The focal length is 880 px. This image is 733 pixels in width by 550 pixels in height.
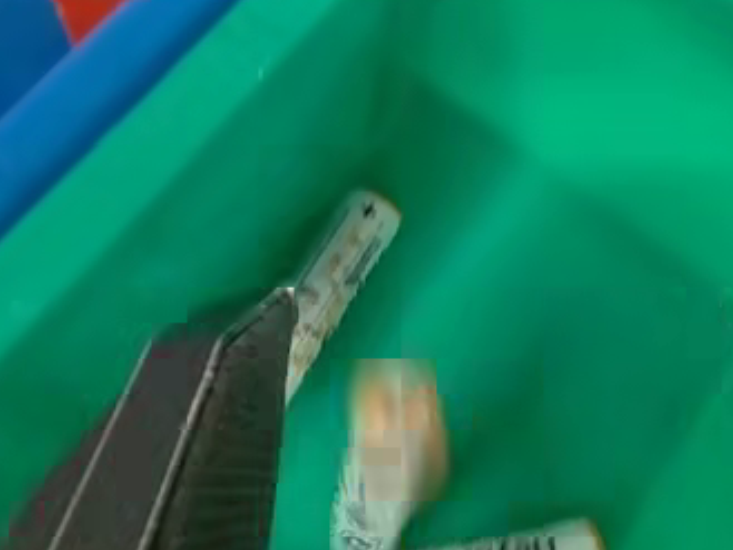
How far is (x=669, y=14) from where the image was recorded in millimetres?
153

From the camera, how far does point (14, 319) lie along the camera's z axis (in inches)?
4.40

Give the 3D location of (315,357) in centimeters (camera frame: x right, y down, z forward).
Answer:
(-1.1, 1.7, 18.9)

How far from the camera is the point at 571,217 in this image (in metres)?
0.208

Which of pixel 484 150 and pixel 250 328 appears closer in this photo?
pixel 250 328

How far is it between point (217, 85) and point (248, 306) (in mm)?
50

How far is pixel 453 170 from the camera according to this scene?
20.9 centimetres

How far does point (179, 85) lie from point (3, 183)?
2.8 centimetres

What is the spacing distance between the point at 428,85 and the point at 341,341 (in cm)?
6.4

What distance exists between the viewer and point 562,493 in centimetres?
18.8

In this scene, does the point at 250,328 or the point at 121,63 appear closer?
the point at 250,328

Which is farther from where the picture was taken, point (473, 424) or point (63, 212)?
point (473, 424)

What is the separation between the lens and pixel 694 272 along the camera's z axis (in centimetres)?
20.6

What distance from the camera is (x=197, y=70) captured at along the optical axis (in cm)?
12.7

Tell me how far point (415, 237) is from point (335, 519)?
0.065 metres

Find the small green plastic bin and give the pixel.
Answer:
(624, 119)

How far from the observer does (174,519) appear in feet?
0.200

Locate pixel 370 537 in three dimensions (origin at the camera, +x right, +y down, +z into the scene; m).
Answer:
(0.001, 0.052, 0.175)
